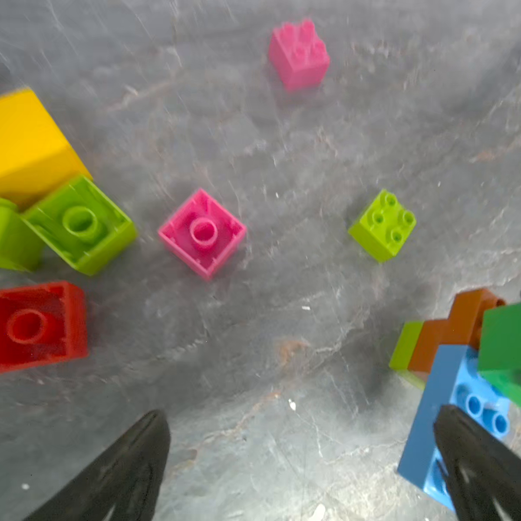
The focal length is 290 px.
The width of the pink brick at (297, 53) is 3.7 centimeters.
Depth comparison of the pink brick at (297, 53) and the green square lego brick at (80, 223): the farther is the pink brick.
